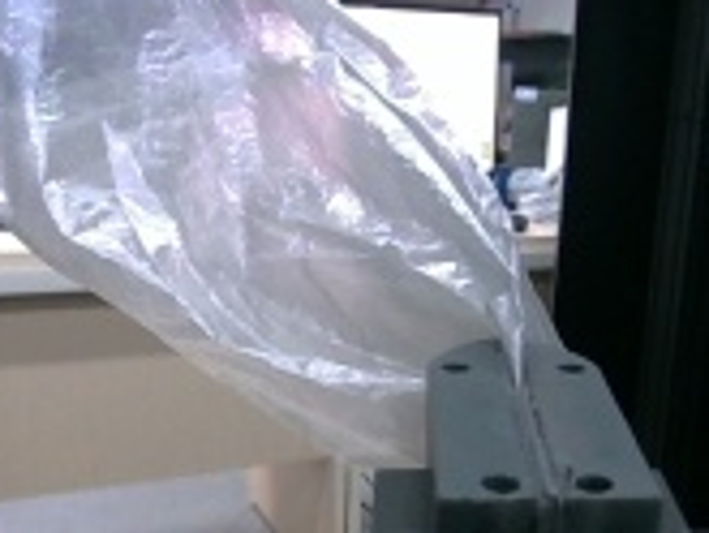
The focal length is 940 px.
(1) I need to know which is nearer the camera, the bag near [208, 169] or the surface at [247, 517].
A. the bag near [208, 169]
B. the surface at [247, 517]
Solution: A.
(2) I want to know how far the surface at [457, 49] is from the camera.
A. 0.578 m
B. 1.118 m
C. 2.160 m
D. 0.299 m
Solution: C.
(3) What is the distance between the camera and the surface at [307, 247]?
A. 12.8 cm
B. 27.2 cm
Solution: A.
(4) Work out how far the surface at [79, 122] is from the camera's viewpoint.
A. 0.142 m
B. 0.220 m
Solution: A.
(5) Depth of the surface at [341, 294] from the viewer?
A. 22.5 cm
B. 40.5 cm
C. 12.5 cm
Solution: C.
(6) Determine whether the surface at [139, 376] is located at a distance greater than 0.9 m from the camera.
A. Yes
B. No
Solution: A.
